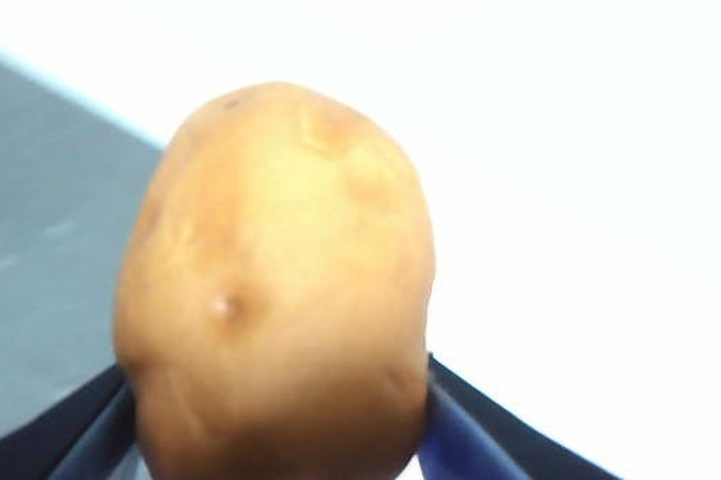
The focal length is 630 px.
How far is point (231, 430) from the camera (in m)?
0.089
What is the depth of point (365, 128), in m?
0.113
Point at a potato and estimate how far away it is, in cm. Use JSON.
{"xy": [277, 274], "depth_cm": 9.1}
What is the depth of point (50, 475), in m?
0.082
